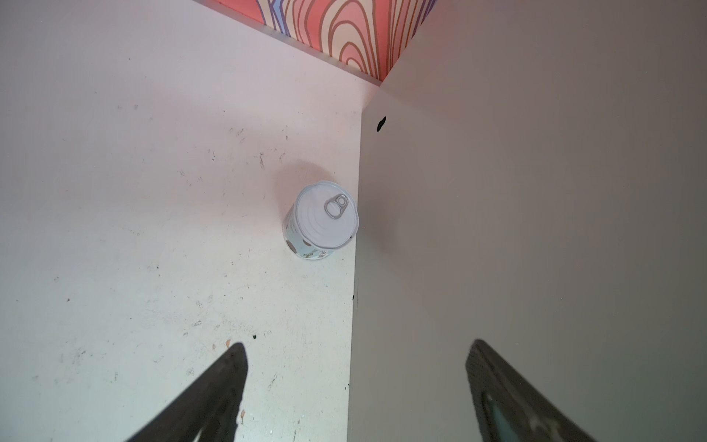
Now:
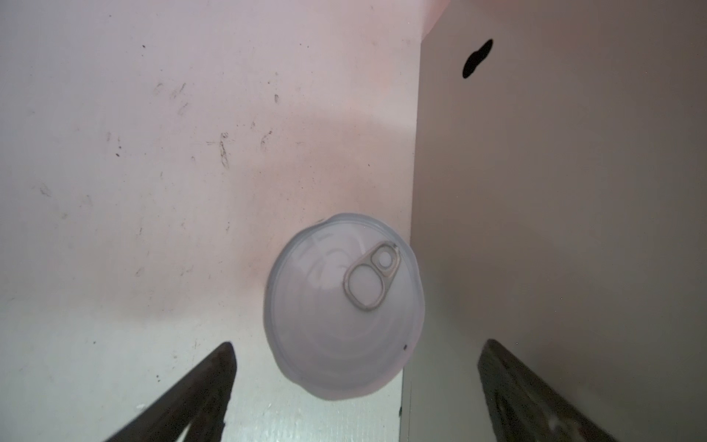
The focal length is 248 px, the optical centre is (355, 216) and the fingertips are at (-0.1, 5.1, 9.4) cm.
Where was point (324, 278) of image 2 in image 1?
[317, 204]
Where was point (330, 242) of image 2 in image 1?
[318, 191]
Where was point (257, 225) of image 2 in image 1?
[278, 197]
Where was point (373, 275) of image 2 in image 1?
[336, 205]
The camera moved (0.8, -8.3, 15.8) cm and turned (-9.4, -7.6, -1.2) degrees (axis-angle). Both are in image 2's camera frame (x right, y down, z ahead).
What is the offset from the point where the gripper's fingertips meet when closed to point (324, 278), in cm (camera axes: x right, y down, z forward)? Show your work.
Same point in image 1: (317, 204)
Lens distortion: small
Without the rotation = (317, 204) rotated by (9.4, 7.6, 1.2) degrees = (350, 162)
Parallax in y = 162 − 278 = -116 px
Pixels from centre = 162 − 216 = -54 px
Depth = (focal length × move down − pixels from centre × move ahead) / parallax = (248 × (-8.3) − (-54) × 15.8) / (-116) = (-2058.4 − (-853.2)) / (-116) = -1205.2 / (-116) = 10.4 cm
Right of the camera ≈ -1.3 cm
Down from the camera ≈ 2.4 cm
Offset = (right, down, depth) − fingertips = (-1.3, 2.4, 10.4) − (-0.1, 5.1, 9.4) = (-1.2, -2.7, 1.0) cm
Would closing now pinch that exact spot? no
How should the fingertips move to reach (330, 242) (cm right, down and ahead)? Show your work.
Same point in image 1: (318, 191)
Lens distortion: small
Without the rotation = (318, 191) rotated by (9.4, 7.6, 1.2) degrees = (352, 149)
Parallax in y = 149 − 242 = -93 px
Pixels from centre = 149 − 216 = -67 px
Depth = (focal length × move down − pixels from centre × move ahead) / parallax = (248 × (-8.3) − (-67) × 15.8) / (-93) = (-2058.4 − (-1058.6)) / (-93) = -999.8 / (-93) = 10.8 cm
Right of the camera = (x − centre x) × depth / focal length = (330 − 355) × 10.8 / 248 = -1.1 cm
Down from the camera = (y − centre y) × depth / focal length = (242 − 216) × 10.8 / 248 = 1.1 cm
Offset = (right, down, depth) − fingertips = (-1.1, 1.1, 10.8) − (-0.1, 5.1, 9.4) = (-1.0, -4.0, 1.4) cm
Would closing now pinch that exact spot? no
